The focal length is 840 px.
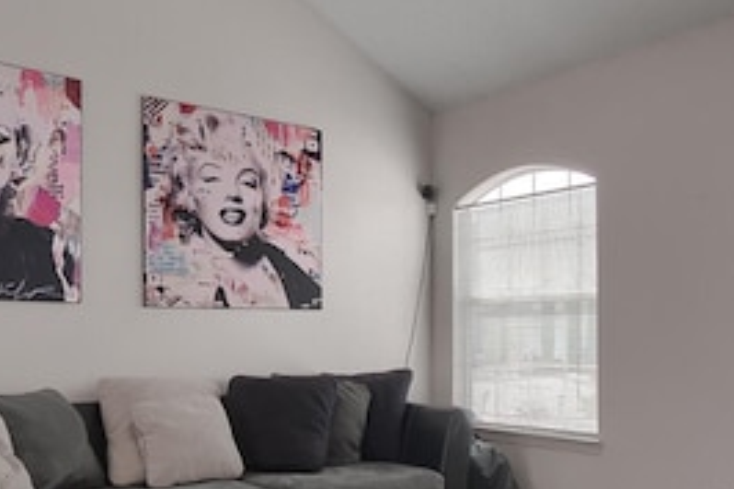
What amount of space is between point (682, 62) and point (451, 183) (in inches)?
65.3

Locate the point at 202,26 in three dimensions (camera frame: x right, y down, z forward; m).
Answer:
(-0.81, -1.07, 4.41)

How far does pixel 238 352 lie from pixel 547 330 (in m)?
1.68

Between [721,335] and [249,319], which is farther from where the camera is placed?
[249,319]

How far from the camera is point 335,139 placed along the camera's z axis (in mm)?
4829

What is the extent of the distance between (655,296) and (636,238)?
308mm

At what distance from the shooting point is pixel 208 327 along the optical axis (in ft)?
14.0

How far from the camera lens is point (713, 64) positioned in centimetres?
375

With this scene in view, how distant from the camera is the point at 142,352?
4.06 m

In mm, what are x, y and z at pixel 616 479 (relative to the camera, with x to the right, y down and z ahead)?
(1248, 1171, 3982)

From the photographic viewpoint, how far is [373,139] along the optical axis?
5014mm

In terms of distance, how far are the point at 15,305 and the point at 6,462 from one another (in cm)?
85

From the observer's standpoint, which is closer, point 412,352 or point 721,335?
point 721,335

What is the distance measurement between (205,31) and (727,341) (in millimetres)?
2937

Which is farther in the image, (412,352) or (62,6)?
(412,352)

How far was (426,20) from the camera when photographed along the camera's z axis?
4.53 m

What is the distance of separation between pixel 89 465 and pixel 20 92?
5.38 ft

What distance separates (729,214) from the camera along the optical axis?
3611 mm

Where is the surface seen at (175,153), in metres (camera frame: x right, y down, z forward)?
(-0.93, -0.43, 4.24)

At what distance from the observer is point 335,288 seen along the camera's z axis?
4.75m

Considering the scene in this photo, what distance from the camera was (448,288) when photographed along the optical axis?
202 inches
